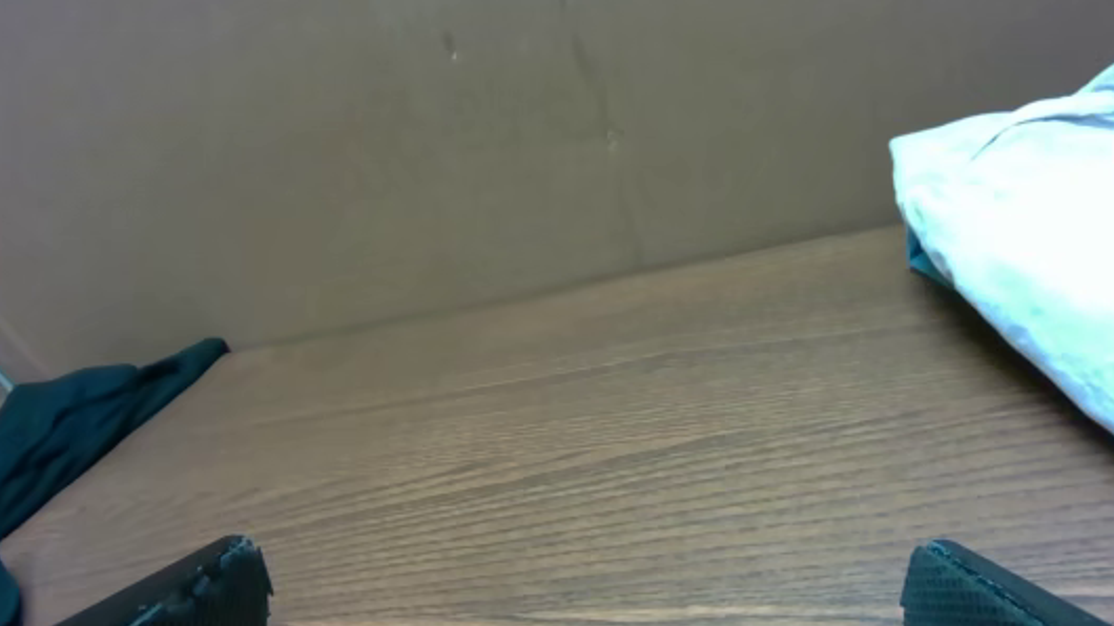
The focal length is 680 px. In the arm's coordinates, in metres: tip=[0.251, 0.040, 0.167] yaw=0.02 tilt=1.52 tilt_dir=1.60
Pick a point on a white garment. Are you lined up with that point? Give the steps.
White garment: pixel (1083, 198)
Going straight down, the gripper lands: below the picture
Gap right in the picture ≈ 0.234 m
Gap up in the picture ≈ 0.265 m
Picture right, in the arm's axes = (cos(yaw), sin(yaw)) = (cos(0.02), sin(0.02)) = (1.000, 0.020)
Picture up, in the arm's axes = (-sin(yaw), cos(yaw)) = (-0.020, 1.000)
Move = gap right × picture right + gap up × picture up = 0.234 × (1.000, 0.020) + 0.265 × (-0.020, 1.000) = (0.229, 0.270) m
Goal = tip + move = (0.251, 0.040) + (0.229, 0.270) = (0.480, 0.310) m
Distance to move = √(0.229² + 0.270²) = 0.354 m
Lined up (within 0.02 m)? 0.354 ≥ 0.02, so no
